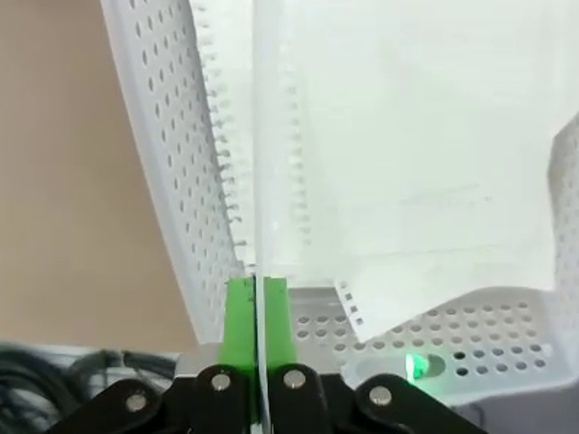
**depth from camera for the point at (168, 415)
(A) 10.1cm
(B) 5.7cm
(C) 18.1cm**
(A)

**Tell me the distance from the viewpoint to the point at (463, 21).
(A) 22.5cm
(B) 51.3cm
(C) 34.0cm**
(A)

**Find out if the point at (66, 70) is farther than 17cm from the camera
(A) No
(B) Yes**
(B)

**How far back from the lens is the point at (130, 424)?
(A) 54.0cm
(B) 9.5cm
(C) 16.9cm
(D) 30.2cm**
(B)

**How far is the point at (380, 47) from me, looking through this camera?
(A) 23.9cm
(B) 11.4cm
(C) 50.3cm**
(A)

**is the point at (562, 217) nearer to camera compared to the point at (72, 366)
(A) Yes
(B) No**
(A)

